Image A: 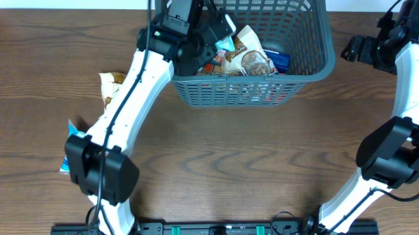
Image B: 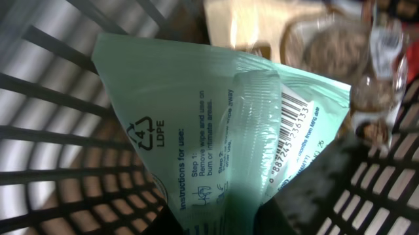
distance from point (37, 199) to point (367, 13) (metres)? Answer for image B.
0.330 metres.

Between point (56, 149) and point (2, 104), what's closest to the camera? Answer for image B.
Point (2, 104).

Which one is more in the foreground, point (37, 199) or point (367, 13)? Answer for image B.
Point (37, 199).

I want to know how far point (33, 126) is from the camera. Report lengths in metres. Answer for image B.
0.162 metres.

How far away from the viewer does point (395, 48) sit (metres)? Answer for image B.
0.194 metres.

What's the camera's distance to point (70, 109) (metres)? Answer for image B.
0.179 metres.

